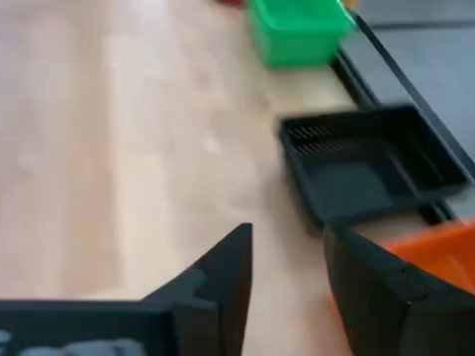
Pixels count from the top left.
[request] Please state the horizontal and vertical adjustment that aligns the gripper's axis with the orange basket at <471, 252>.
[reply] 17 cm to the right / 10 cm down
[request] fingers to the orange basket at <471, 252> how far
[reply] about 24 cm
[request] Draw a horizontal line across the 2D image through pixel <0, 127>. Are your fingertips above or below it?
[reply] below
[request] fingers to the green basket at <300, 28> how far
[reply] about 35 cm
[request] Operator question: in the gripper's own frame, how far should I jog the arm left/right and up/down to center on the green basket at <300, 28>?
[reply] 4 cm to the right / 9 cm up
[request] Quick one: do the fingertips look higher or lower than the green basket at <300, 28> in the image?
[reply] lower
